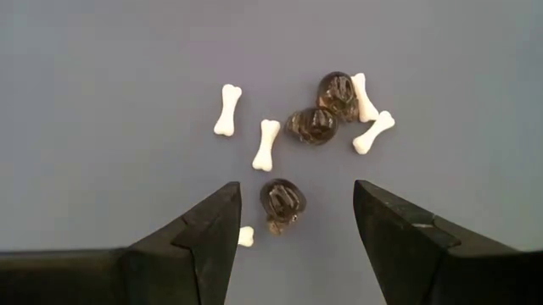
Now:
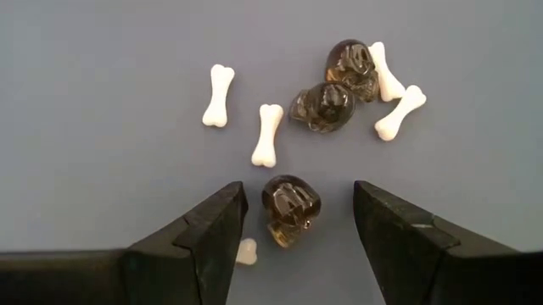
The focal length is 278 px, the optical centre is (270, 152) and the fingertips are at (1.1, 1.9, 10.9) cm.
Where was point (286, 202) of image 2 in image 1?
[278, 201]
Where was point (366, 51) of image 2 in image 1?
[349, 82]
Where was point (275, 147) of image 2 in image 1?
[272, 155]
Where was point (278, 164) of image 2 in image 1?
[274, 169]
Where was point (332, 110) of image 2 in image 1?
[319, 130]
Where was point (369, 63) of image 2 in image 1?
[351, 93]
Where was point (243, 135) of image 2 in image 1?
[246, 144]
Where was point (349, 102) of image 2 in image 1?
[333, 123]
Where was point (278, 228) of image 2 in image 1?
[272, 220]
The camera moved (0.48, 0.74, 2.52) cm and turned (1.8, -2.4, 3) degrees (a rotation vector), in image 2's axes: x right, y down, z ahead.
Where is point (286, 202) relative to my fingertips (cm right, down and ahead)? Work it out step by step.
Match in image 1: (278, 201)
Lens distortion: small
Without the rotation = (278, 201) rotated by (-1.8, 2.4, -3) degrees = (293, 209)
Disparity in x = 293 − 286 = 7 px, too small to triangulate
Depth by eye ≈ 9.5 cm
Right of the camera = (x − centre x) × depth / focal length = (286 − 270) × 9.5 / 278 = 0.5 cm
Down from the camera = (y − centre y) × depth / focal length = (202 − 152) × 9.5 / 278 = 1.7 cm
From the fingertips = (right, down, depth) − fingertips = (0.5, 1.7, 9.5) − (1.1, 1.9, 10.9) = (-0.6, -0.2, -1.4) cm
If I closed now, would that point be between the fingertips? yes
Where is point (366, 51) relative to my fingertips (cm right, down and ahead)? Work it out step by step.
Match in image 1: (349, 82)
Lens distortion: small
Without the rotation = (349, 82) rotated by (-1.8, 2.4, -3) degrees = (357, 86)
Disparity in y = 86 − 51 = 35 px
Pixels from centre = 86 − 152 = -66 px
Depth = (focal length × move down − pixels from centre × move ahead) / disparity = (278 × 0.74 − (-66) × 2.52) / 35 = (205.72 − (-166.32)) / 35 = 372.04 / 35 = 10.6 cm
Right of the camera = (x − centre x) × depth / focal length = (366 − 270) × 10.6 / 278 = 3.7 cm
Down from the camera = (y − centre y) × depth / focal length = (51 − 152) × 10.6 / 278 = -3.9 cm
From the fingertips = (right, down, depth) − fingertips = (3.7, -3.9, 10.6) − (1.1, 1.9, 10.9) = (2.6, -5.8, -0.3) cm
If I closed now, would that point be between the fingertips? no
